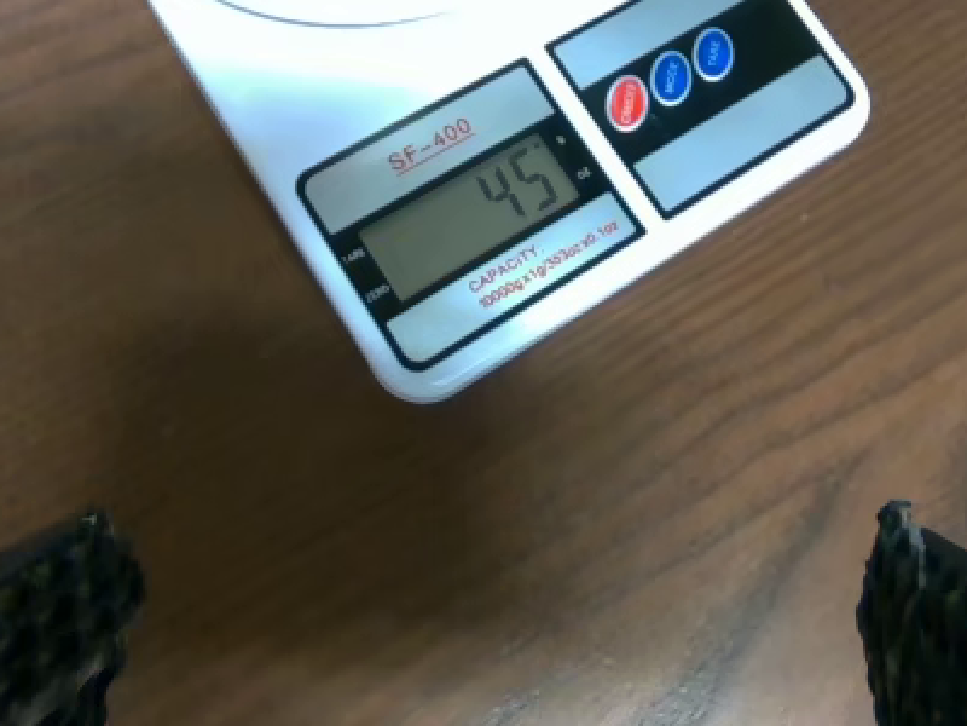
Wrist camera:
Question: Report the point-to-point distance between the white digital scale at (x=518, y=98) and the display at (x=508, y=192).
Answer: 2.5 cm.

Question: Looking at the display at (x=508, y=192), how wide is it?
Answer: 1.9 cm.

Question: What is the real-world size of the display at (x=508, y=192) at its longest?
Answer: 5.1 cm.

